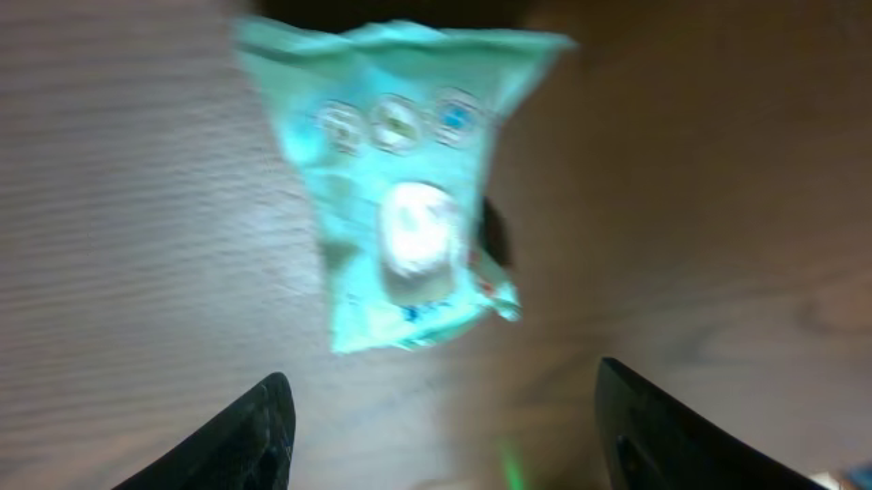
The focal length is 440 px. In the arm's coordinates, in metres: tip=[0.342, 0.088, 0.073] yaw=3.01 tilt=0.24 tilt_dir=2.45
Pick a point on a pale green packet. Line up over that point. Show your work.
Pale green packet: at (391, 95)
Going straight down, the gripper lands at: (386, 219)
Gap right in the picture ≈ 0.001 m
Gap up in the picture ≈ 0.052 m
Picture right, in the arm's axes = (cos(yaw), sin(yaw)) = (cos(3.01), sin(3.01)) = (-0.991, 0.131)
Picture up, in the arm's axes = (-sin(yaw), cos(yaw)) = (-0.131, -0.991)
Move = gap right × picture right + gap up × picture up = 0.001 × (-0.991, 0.131) + 0.052 × (-0.131, -0.991) = (-0.008, -0.051) m
New position = tip + move = (0.342, 0.088) + (-0.008, -0.051) = (0.334, 0.037) m
Length of the move = √((-0.008)² + (-0.051)²) = 0.052 m
Already lined up (within 0.02 m)? 0.052 ≥ 0.02, so no
